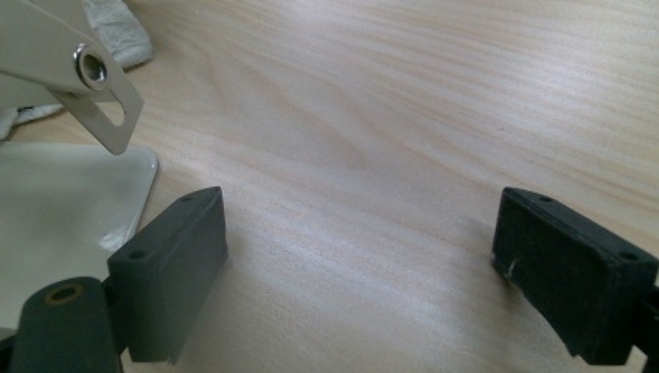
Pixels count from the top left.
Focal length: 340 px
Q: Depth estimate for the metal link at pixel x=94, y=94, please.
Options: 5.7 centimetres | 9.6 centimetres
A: 5.7 centimetres
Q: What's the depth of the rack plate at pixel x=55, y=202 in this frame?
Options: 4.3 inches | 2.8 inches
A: 4.3 inches
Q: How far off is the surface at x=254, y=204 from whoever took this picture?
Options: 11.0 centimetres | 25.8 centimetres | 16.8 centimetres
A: 11.0 centimetres
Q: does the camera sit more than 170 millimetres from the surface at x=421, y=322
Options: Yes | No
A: No
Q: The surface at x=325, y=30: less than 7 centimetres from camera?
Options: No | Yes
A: No
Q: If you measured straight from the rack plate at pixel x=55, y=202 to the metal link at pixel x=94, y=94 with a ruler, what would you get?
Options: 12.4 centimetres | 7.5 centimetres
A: 7.5 centimetres
